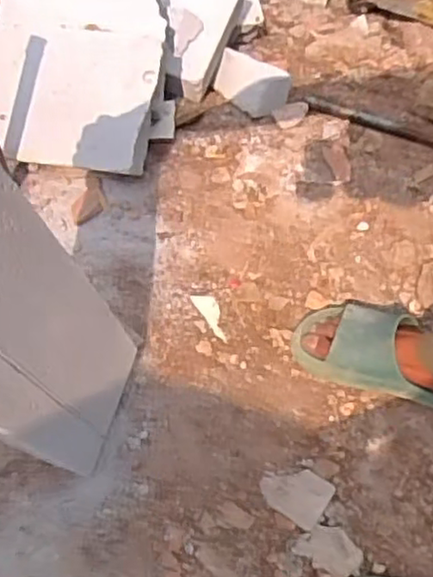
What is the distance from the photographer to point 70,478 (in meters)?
0.884

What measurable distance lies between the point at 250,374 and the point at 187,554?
0.928ft

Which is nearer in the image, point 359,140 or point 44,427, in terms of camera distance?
point 44,427

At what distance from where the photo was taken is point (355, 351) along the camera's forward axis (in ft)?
3.199

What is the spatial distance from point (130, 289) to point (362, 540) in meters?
0.494

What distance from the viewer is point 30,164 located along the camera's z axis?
3.526 ft

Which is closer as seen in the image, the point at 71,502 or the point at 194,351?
the point at 71,502

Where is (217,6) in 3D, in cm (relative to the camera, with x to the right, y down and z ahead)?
(-0.5, -46.8, 117.1)

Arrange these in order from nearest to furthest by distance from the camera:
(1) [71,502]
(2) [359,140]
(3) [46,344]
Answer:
1. (3) [46,344]
2. (1) [71,502]
3. (2) [359,140]

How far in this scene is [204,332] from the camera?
101.8 cm

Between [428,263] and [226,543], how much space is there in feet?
1.818

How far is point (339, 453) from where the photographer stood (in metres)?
0.963

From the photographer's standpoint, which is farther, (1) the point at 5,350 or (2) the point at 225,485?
(2) the point at 225,485

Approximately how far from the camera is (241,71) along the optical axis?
47.91 inches

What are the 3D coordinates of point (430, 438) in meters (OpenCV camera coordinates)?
(0.306, 0.222, 0.993)

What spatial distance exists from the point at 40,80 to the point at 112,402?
1.678ft

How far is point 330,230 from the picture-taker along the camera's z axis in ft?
3.742

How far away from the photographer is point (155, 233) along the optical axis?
1070 millimetres

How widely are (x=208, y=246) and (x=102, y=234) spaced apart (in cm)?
17.1

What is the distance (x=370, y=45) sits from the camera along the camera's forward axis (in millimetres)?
1380

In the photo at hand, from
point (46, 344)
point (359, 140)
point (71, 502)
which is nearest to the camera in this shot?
point (46, 344)

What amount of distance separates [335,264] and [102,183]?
1.308 feet

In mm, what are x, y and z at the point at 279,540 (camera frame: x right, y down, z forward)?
(85, 347, 898)
